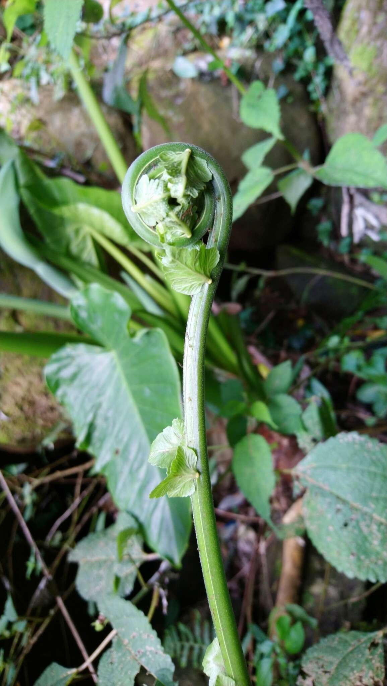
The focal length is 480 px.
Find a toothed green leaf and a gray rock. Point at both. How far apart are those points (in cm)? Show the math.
Toothed green leaf: at (108, 560), depth ≈ 43.5 cm
Gray rock: at (231, 140), depth ≈ 76.5 cm
Gap across the image ≈ 53.6 cm
Depth gap = 76.5 - 43.5 = 33.0 cm
Total distance = sqrt(gap across the image^2 + depth gap^2) = sqrt(53.6^2 + 33.0^2) = 62.9 cm
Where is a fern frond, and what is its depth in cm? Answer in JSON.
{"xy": [189, 641], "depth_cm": 45.6}
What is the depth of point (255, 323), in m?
0.821
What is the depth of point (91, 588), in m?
0.428
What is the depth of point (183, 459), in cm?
21.5
